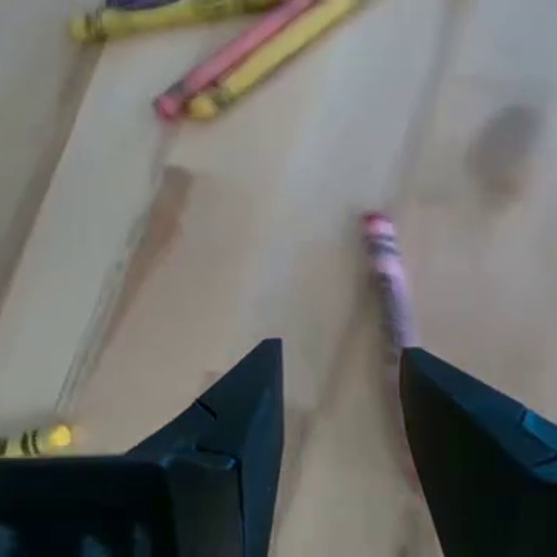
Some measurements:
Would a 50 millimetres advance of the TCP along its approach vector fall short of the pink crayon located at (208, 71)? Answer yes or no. yes
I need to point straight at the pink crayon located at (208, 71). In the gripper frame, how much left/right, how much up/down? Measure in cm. left by 5, then up by 6
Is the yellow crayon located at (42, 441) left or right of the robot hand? left
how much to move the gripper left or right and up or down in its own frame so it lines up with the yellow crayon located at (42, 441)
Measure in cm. left by 10, then down by 6
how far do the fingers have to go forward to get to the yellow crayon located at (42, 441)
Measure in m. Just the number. 0.05
